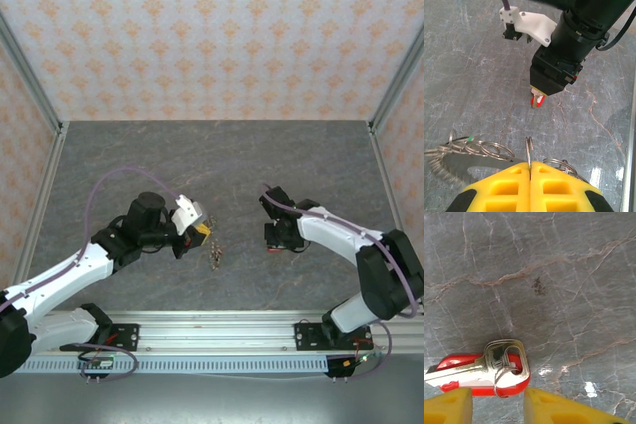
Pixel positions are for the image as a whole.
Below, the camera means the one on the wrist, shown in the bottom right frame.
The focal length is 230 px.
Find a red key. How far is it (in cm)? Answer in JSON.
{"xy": [475, 375], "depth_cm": 11.8}
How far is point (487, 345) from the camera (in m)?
0.12
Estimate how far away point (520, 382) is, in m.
0.12
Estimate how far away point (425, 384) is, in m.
0.12
